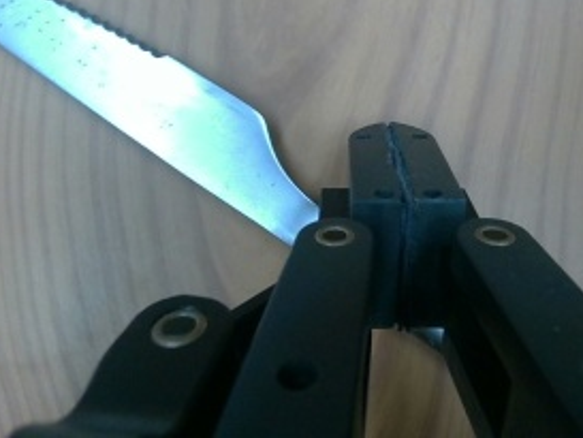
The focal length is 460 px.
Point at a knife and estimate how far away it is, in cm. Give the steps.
Position in the image: (176, 112)
Edge pixels: (90, 108), (135, 41)
Apparent span = √((135 − 90)² + (108 − 41)²) = 81 px
Real span ≈ 1.9 cm
Distance from the camera = focal length × real span ÷ apparent span = 460 × 1.9 ÷ 81 = 10.8 cm
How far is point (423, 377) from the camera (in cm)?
11.1
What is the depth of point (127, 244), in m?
0.108
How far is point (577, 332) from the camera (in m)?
0.055
